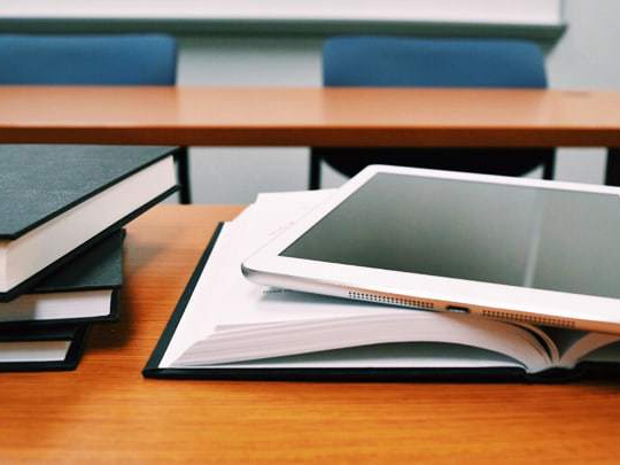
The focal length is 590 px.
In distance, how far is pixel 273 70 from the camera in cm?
213

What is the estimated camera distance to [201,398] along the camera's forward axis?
0.31m

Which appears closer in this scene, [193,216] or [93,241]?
[93,241]

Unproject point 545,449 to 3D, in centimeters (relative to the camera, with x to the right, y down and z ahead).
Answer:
(11, 10, 27)

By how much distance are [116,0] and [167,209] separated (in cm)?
163

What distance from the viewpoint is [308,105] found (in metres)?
1.06

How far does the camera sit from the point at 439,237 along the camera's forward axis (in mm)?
372

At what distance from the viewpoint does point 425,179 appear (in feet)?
1.60

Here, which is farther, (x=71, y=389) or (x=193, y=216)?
(x=193, y=216)

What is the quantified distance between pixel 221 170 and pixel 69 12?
0.76 m

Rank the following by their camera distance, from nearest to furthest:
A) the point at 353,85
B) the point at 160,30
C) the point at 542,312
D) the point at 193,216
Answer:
the point at 542,312, the point at 193,216, the point at 353,85, the point at 160,30

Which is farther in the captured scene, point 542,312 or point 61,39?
point 61,39

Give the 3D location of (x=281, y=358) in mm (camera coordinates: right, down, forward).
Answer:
(-16, 72, 335)

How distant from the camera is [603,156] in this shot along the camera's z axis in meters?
2.37

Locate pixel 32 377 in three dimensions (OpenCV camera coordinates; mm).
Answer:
(-155, 81, 336)

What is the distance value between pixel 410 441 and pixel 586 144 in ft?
2.36

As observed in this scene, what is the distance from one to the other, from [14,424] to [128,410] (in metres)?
0.05

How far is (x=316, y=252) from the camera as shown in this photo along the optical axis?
1.14ft

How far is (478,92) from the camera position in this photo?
1266mm

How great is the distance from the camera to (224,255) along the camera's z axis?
445mm

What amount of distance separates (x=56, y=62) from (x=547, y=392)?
1506mm

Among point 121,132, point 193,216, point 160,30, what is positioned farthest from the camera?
point 160,30

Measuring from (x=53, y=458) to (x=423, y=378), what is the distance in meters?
0.19
